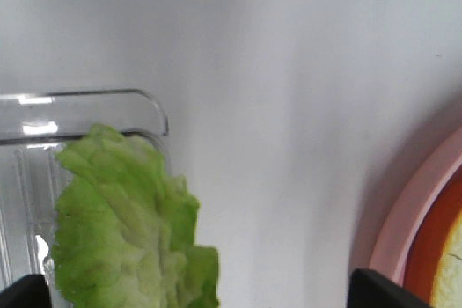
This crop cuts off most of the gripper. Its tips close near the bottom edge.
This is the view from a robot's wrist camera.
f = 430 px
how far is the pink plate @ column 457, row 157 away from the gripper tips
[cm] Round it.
12 centimeters
